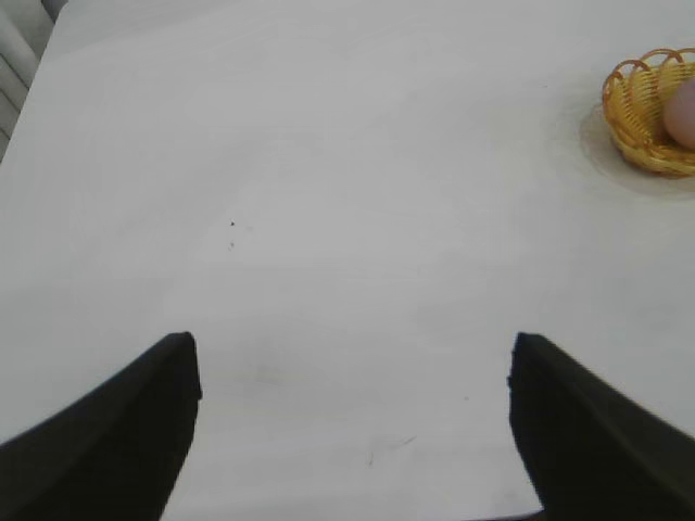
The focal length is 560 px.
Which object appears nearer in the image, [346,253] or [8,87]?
[346,253]

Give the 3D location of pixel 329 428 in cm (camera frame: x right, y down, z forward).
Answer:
(-1.5, 10.9, 33.7)

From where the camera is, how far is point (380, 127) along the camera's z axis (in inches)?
18.91

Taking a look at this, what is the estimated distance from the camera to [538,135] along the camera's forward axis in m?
0.469

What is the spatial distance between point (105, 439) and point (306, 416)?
27.0 centimetres

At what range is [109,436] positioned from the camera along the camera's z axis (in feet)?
0.271

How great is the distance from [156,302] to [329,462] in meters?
0.163

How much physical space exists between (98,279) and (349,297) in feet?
0.590

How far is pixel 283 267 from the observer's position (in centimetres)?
40.2

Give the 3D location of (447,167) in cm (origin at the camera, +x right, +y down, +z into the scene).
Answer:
(7.5, -6.3, 45.2)

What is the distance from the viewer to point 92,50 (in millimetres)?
556

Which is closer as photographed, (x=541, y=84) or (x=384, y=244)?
(x=384, y=244)

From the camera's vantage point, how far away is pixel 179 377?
0.111 m

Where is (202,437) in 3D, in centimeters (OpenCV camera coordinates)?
(-9.1, 11.5, 33.6)

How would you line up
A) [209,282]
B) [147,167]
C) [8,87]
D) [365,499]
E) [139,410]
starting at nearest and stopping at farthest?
1. [139,410]
2. [365,499]
3. [209,282]
4. [147,167]
5. [8,87]

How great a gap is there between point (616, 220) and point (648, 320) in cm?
8.2

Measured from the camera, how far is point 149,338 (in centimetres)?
37.4

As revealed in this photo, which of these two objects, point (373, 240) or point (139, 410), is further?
point (373, 240)

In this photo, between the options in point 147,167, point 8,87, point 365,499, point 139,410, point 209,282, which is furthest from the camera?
point 8,87

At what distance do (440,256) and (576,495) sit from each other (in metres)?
0.313

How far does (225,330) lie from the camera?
1.232 ft

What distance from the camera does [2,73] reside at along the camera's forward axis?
1.957ft

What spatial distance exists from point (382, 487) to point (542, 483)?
230 mm
